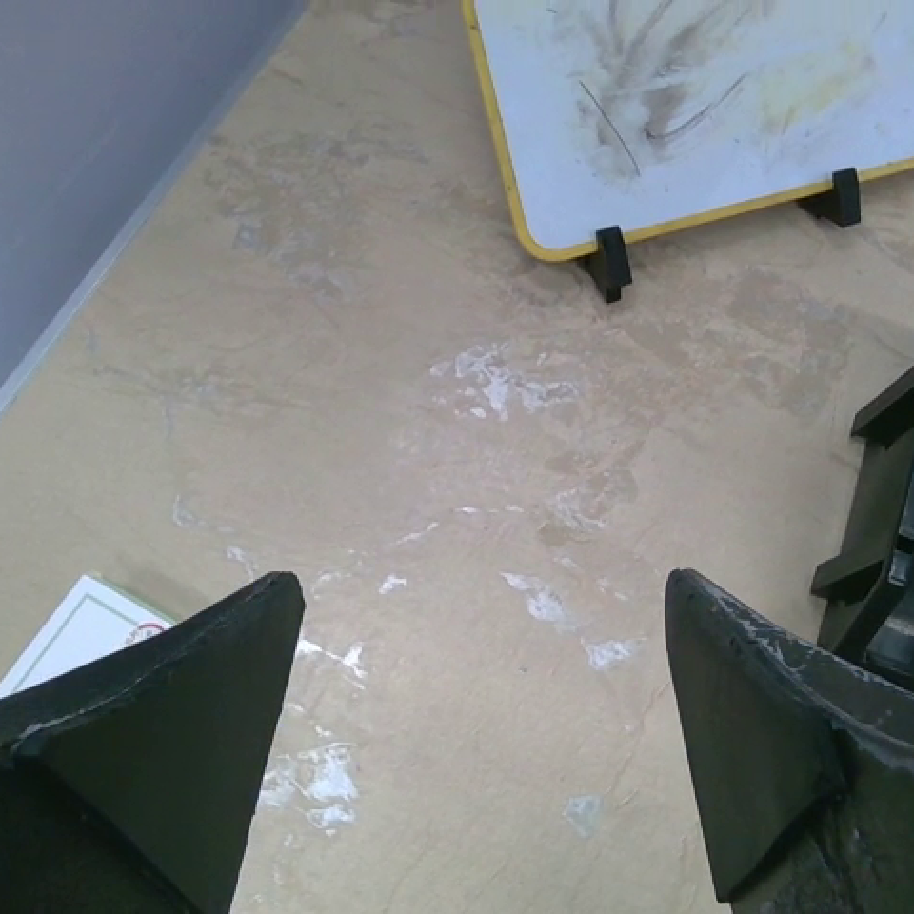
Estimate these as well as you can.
Operator: gap between jaw tips and the whiteboard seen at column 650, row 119? No need to be exact.
Robot: 33 cm
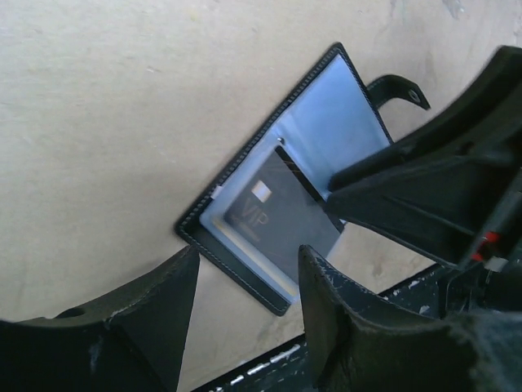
Operator: gap between jaw tips and the dark credit card? No need to be exact.
Robot: 5 cm
